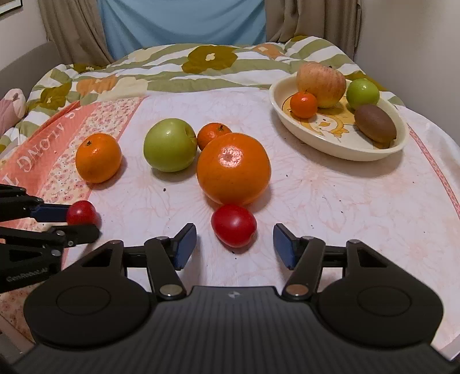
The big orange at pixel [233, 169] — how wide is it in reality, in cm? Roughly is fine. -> 6cm
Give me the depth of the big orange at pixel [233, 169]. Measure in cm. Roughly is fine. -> 16cm
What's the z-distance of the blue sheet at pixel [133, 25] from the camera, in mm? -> 1101mm
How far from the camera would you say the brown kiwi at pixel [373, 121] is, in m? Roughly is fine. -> 0.22m
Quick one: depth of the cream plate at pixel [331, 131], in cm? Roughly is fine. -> 25cm
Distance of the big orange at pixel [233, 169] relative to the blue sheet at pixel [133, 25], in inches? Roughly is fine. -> 62in
